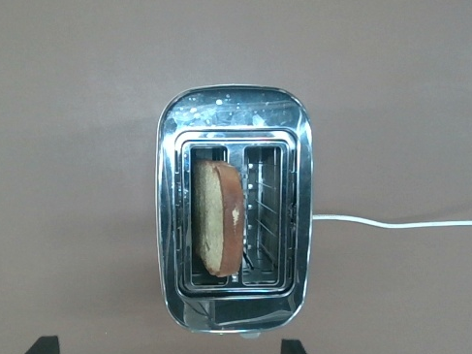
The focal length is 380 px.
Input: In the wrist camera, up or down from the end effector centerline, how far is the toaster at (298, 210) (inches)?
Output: 1.4 inches up.
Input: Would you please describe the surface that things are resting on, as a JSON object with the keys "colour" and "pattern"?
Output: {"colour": "brownish-grey", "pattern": "plain"}
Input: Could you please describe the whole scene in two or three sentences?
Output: A shiny silver two-slot toaster is seen from above on a plain brownish-grey surface, with a white cord running off to the right. A slice of bread sits in the left slot, leaning over the divider, while the right slot is empty. Two dark tips, probably the gripper's fingers, show at the bottom edge of the photo.
